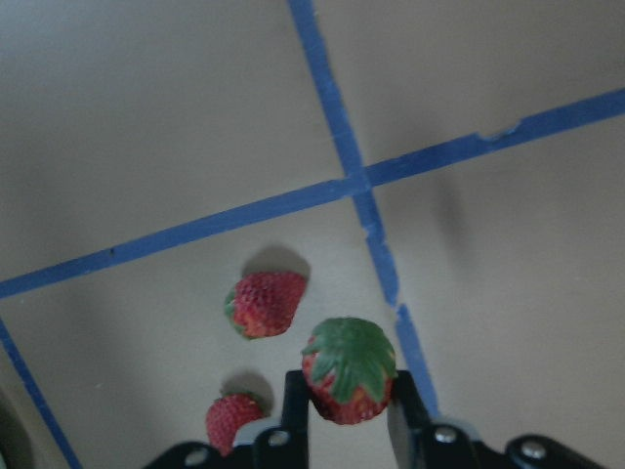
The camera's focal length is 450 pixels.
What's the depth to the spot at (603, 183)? 7.2 inches
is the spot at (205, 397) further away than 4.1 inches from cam yes
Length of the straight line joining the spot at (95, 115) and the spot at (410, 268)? 6.6 inches
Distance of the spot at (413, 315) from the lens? 8.5 inches
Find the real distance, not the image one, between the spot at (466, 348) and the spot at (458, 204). 2.8 inches
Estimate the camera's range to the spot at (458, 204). 7.8 inches
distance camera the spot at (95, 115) 8.6 inches
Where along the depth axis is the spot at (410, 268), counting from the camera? 8.3 inches
